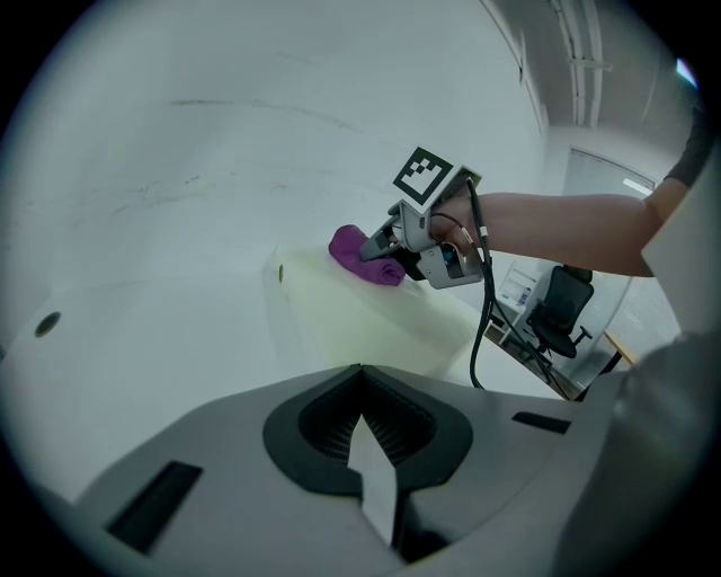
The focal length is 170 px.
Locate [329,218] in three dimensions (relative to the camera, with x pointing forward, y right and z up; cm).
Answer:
(34.7, -6.8, 14.8)

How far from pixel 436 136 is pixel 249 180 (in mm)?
491

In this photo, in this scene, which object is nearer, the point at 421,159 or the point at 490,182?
the point at 421,159

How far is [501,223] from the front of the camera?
0.144m

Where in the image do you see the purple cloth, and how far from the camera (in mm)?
(348,247), 290 mm

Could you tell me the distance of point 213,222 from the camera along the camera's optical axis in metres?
0.232

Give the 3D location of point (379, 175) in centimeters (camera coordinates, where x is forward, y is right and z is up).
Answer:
(35.3, 4.1, 26.0)

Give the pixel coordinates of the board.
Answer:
[361,321]

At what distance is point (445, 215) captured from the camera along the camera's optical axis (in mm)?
168

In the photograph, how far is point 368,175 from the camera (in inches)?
13.42

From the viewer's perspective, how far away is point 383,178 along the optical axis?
36.3 centimetres

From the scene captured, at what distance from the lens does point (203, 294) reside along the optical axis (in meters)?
0.222

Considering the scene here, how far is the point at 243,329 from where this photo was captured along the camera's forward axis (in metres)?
0.196

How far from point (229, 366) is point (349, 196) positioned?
36.5cm

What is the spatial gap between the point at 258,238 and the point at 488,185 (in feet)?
3.060

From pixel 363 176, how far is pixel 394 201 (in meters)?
0.113

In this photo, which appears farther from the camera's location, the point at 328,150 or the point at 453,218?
the point at 328,150

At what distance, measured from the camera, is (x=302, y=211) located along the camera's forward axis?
31.1 cm

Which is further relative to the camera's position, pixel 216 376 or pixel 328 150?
pixel 328 150
